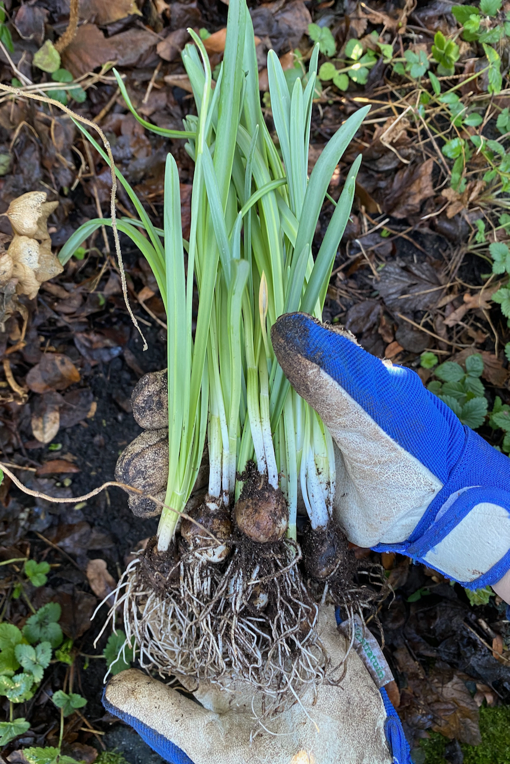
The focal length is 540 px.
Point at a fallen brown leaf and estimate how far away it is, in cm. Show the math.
Position in the image: (409, 190)
Edges: (390, 214), (433, 159)
Size in the image = √((433 - 390)² + (214 - 159)²) = 70 px
Physical size ≈ 4.5 cm
Distance = focal length · physical size / size in the image = 540 · 4.5 / 70 = 34.7 cm
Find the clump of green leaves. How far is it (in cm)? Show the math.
Position in the image: (461, 390)
Edges: (449, 360), (478, 426)
Size in the image = √((478 - 449)² + (426 - 360)²) = 72 px
Physical size ≈ 4.4 cm
Distance = focal length · physical size / size in the image = 540 · 4.4 / 72 = 33.0 cm
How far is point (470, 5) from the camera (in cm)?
34.9
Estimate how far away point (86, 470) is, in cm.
36.0
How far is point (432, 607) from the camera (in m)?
0.337
